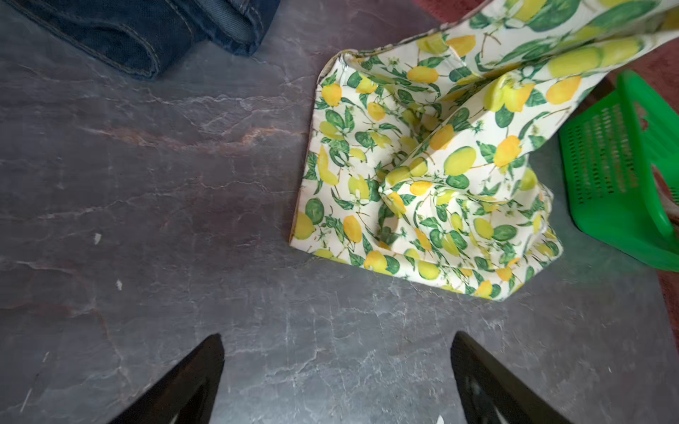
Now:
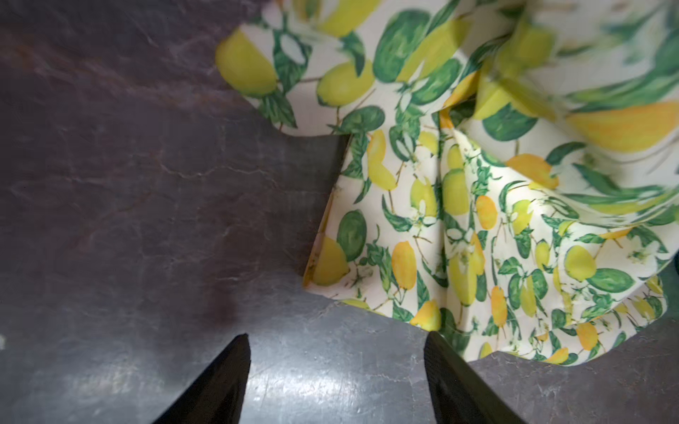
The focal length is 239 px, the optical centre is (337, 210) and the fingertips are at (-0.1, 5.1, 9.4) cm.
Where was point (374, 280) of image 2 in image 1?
[333, 236]
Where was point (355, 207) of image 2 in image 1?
[314, 196]
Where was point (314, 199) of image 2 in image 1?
[289, 195]
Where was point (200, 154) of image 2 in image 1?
[221, 175]
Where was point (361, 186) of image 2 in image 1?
[317, 184]
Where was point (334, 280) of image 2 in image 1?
[307, 235]
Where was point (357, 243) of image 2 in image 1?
[319, 216]
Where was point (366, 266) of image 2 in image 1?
[326, 227]
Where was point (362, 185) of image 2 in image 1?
[317, 183]
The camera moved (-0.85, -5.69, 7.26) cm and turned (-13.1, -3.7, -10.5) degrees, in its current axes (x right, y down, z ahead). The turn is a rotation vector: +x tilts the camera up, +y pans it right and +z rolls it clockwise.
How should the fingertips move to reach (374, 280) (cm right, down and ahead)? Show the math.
In image 1: (333, 236)
Lens distortion: small
With the camera's turn undone = (333, 236) rotated by (13.1, 3.7, 10.5) degrees = (349, 182)
Parallax in y = 182 − 280 = -98 px
Pixels from centre = 182 − 210 = -28 px
Depth = (focal length × move down − pixels from centre × move ahead) / parallax = (239 × (-5.69) − (-28) × 7.26) / (-98) = (-1359.91 − (-203.28)) / (-98) = -1156.63 / (-98) = 11.8 cm
Right of the camera ≈ 1.9 cm
Down from the camera ≈ 3.3 cm
From the fingertips = (right, down, depth) − fingertips = (1.9, 3.3, 11.8) − (-0.1, 5.1, 9.4) = (2.0, -1.8, 2.4) cm
Is that point where the fingertips would close? no
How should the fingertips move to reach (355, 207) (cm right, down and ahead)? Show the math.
In image 1: (314, 196)
Lens distortion: small
With the camera's turn undone = (314, 196) rotated by (13.1, 3.7, 10.5) degrees = (337, 137)
Parallax in y = 137 − 207 = -70 px
Pixels from centre = 137 − 210 = -73 px
Depth = (focal length × move down − pixels from centre × move ahead) / parallax = (239 × (-5.69) − (-73) × 7.26) / (-70) = (-1359.91 − (-529.98)) / (-70) = -829.93 / (-70) = 11.9 cm
Right of the camera = (x − centre x) × depth / focal length = (355 − 337) × 11.9 / 239 = 0.9 cm
Down from the camera = (y − centre y) × depth / focal length = (207 − 210) × 11.9 / 239 = -0.1 cm
From the fingertips = (right, down, depth) − fingertips = (0.9, -0.1, 11.9) − (-0.1, 5.1, 9.4) = (1.0, -5.2, 2.5) cm
Is that point where the fingertips would close? no
